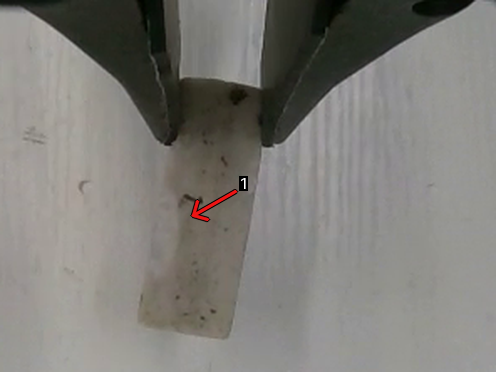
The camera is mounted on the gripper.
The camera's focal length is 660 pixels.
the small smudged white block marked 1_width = 21mm
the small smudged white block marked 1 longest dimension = 54mm
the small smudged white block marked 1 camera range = 141mm
